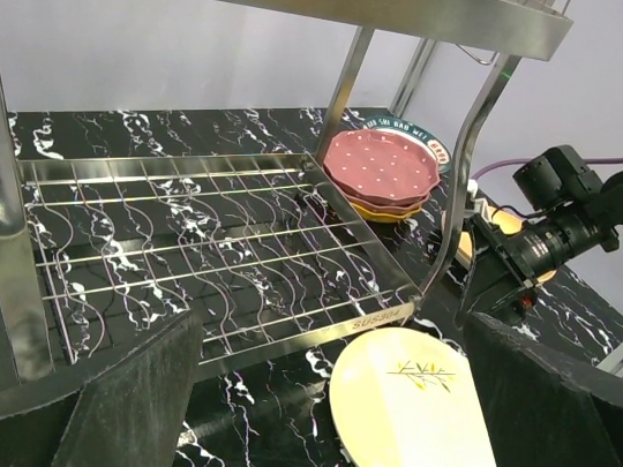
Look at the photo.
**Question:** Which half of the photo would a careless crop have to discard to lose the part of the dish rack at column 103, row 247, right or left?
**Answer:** left

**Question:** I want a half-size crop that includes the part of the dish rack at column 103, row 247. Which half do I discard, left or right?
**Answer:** right

